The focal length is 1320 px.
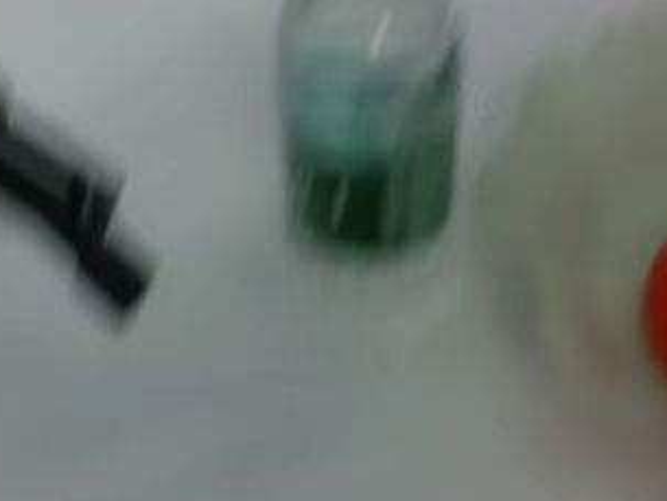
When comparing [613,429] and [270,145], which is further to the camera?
[270,145]

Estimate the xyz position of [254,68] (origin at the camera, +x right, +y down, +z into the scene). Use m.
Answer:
(-0.036, -0.084, 0.608)

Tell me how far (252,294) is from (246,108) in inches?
4.44

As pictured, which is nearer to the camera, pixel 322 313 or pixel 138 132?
pixel 322 313

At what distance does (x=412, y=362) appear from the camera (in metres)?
0.485

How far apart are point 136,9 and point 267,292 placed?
20.2 centimetres

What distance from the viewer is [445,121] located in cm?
43.1

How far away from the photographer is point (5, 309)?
50.5cm

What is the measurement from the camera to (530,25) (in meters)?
0.625

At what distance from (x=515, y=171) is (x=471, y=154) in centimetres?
8.7

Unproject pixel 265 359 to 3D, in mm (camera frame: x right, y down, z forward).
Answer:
(-25, 40, 486)

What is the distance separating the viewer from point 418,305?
1.647ft

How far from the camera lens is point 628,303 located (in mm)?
496

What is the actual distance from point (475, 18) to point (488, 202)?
0.191m

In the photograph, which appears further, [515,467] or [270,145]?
[270,145]

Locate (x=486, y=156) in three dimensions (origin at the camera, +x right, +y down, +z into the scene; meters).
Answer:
(0.064, -0.039, 0.560)

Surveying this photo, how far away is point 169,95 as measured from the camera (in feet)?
1.957

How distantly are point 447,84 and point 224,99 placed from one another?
190 mm

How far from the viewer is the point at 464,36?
0.621 meters

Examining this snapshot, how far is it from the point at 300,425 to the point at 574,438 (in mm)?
93

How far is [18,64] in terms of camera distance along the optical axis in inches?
24.22
